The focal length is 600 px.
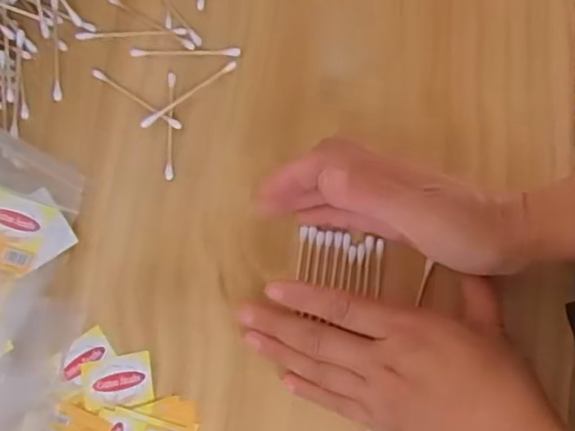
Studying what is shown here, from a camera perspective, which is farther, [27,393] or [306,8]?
[306,8]

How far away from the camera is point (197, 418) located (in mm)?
342

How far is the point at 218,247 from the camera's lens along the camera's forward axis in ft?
1.211

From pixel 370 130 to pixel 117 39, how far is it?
178mm

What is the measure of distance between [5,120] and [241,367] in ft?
0.726

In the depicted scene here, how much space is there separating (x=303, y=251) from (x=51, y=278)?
14.8 cm

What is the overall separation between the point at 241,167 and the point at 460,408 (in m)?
0.196

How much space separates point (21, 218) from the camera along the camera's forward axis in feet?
1.214

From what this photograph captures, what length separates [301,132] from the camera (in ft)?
1.258

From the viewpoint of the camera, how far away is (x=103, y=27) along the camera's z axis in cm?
41.4

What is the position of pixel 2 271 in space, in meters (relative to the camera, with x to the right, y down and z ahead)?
(-0.164, 0.032, 0.362)

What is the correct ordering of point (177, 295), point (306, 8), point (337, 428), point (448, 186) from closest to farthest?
point (448, 186) → point (337, 428) → point (177, 295) → point (306, 8)

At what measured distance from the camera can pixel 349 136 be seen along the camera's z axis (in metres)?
0.378

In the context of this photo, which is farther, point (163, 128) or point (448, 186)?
point (163, 128)

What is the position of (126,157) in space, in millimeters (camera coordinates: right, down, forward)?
(-100, -36, 383)

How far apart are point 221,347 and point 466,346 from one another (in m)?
0.145

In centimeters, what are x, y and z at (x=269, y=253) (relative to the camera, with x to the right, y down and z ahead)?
(-1.1, 2.3, 36.4)

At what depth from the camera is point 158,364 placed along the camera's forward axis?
0.353m

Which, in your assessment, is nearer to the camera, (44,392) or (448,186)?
(448,186)

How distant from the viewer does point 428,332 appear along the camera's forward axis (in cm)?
29.2

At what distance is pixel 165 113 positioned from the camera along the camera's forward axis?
0.388 metres

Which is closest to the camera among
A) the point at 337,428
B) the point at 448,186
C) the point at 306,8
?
the point at 448,186
